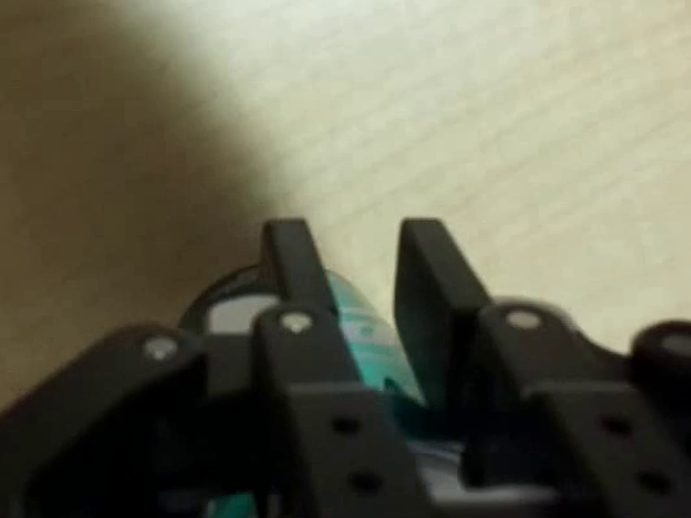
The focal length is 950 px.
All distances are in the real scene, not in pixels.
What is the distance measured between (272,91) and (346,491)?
0.152 meters

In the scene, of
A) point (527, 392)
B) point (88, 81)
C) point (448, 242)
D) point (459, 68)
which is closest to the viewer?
point (527, 392)

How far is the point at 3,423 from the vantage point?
0.102m

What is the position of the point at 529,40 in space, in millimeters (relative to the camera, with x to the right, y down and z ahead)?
(44, -54, 241)

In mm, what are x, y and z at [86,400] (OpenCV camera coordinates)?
(-30, 16, 107)

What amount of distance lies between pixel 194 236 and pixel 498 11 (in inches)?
3.63

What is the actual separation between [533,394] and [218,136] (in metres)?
0.130

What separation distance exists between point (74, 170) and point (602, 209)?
134 millimetres

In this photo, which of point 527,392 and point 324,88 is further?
point 324,88

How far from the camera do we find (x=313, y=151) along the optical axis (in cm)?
23.4

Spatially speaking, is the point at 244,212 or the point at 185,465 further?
the point at 244,212

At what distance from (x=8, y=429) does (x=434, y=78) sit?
0.161 m

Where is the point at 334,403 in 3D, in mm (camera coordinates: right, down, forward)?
(-1, 15, 104)

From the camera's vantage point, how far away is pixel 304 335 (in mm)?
127

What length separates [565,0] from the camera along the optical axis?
241mm

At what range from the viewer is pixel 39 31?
21.2cm

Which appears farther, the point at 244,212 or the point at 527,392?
the point at 244,212

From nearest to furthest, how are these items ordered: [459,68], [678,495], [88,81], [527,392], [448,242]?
[678,495] → [527,392] → [448,242] → [88,81] → [459,68]

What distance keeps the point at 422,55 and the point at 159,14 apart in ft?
0.213

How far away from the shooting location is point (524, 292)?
257mm

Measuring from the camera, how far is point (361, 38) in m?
0.230

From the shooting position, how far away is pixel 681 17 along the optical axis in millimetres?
249

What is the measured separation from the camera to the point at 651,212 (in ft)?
0.855
